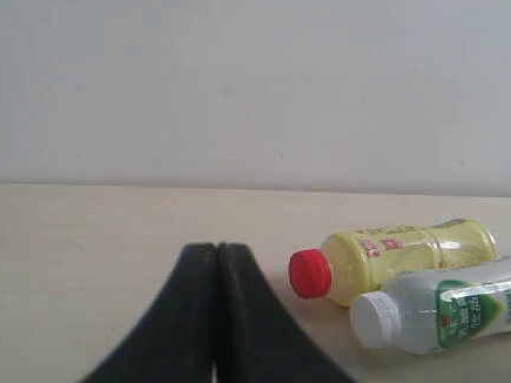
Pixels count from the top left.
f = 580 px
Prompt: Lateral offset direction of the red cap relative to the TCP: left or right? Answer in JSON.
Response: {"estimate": "right"}

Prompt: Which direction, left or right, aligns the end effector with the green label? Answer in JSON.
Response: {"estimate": "right"}

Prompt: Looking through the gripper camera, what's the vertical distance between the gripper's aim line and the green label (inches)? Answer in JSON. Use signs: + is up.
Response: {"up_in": -8.1}

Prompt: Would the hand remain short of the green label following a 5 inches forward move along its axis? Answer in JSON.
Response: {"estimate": true}

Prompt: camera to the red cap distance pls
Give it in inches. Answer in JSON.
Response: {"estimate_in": 19.2}

